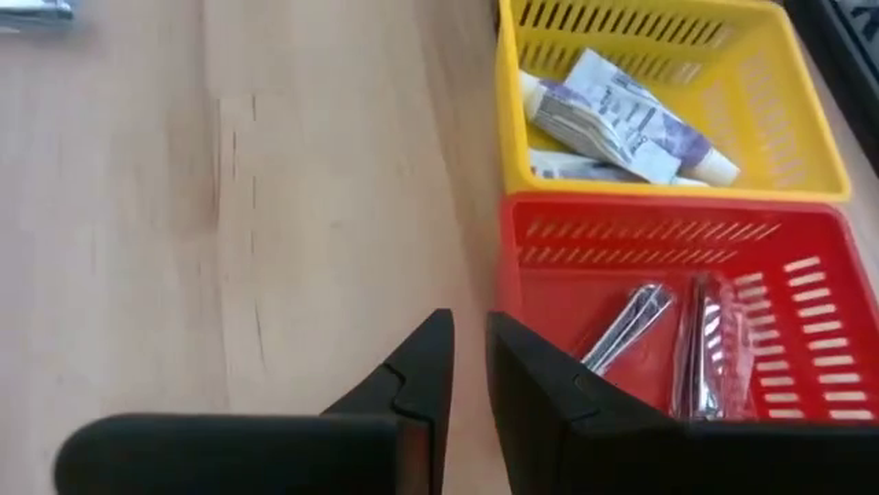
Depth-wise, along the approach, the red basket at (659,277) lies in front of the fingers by 0.11 m.
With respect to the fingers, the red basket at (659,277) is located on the right.
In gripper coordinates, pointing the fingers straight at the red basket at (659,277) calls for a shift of 0.10 m right and 0.04 m down.
